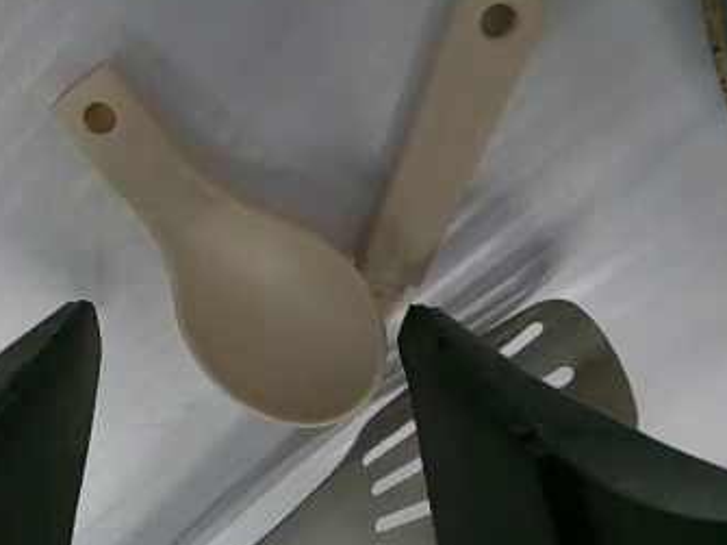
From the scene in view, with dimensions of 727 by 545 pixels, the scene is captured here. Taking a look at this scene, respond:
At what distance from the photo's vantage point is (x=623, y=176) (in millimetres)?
159

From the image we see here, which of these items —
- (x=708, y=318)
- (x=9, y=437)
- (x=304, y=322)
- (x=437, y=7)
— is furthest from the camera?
(x=708, y=318)

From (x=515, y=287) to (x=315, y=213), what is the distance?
44mm

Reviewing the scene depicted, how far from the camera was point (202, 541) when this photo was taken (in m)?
0.20

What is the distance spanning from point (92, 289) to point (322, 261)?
0.04 meters

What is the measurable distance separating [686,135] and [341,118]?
63 millimetres

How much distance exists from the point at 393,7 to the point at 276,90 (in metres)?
0.02

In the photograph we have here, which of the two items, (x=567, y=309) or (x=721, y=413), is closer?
(x=567, y=309)

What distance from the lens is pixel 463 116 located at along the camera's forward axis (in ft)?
0.46

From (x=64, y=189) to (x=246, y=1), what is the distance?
0.04 meters

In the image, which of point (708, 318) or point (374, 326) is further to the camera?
point (708, 318)

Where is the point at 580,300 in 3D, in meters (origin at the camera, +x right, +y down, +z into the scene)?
(0.043, 0.005, 0.175)

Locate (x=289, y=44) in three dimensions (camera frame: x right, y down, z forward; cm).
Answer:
(-1.2, -3.6, 13.1)

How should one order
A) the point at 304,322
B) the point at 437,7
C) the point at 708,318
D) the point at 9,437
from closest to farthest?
1. the point at 9,437
2. the point at 437,7
3. the point at 304,322
4. the point at 708,318

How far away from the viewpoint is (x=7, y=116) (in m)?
0.13

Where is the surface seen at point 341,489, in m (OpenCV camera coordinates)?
(-0.005, 0.043, 0.173)

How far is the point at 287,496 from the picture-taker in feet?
0.63

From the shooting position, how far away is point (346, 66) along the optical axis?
0.14 meters

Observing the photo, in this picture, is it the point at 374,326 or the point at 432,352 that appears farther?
the point at 374,326

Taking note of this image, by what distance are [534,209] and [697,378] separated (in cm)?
6.5

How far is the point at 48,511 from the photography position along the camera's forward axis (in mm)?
112

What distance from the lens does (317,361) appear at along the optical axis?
15.7cm

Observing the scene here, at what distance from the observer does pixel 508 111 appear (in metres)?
0.15
